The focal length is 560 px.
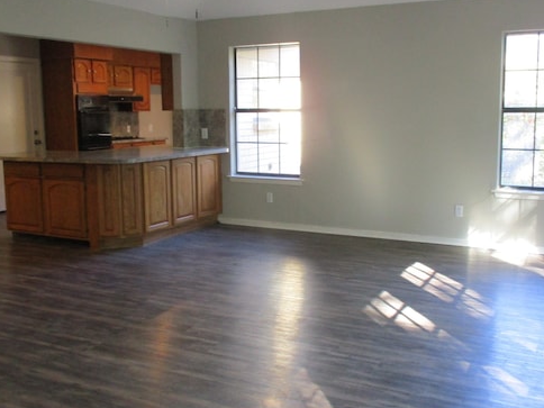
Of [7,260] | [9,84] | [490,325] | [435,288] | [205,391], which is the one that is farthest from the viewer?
[9,84]

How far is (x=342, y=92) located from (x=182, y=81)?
1993 millimetres

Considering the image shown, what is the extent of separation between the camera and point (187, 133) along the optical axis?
6.90 metres

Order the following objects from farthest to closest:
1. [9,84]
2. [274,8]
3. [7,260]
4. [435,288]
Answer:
[9,84], [274,8], [7,260], [435,288]

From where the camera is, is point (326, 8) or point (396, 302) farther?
point (326, 8)

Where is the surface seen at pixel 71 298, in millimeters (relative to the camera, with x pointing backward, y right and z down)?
(-4196, -1489, 699)

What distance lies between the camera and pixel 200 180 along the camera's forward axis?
21.4ft

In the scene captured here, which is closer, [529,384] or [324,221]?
[529,384]

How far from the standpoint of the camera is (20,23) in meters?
5.12

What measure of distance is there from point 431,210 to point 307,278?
1.86m

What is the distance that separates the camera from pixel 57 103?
7672mm

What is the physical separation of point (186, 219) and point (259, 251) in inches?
46.8

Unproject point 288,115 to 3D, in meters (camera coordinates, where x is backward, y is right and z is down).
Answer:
(-6.46, 0.19, -1.03)

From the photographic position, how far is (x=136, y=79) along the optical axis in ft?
27.1

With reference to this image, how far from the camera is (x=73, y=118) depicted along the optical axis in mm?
7548

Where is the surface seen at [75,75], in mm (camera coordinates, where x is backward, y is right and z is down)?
(-7392, -2601, -1700)

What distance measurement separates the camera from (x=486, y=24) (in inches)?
208

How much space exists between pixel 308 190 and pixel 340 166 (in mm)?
478

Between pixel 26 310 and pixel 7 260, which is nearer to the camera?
pixel 26 310

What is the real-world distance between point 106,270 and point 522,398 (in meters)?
3.47

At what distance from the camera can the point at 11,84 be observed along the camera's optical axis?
7430 mm

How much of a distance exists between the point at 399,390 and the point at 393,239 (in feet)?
10.9

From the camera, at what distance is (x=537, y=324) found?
3606mm
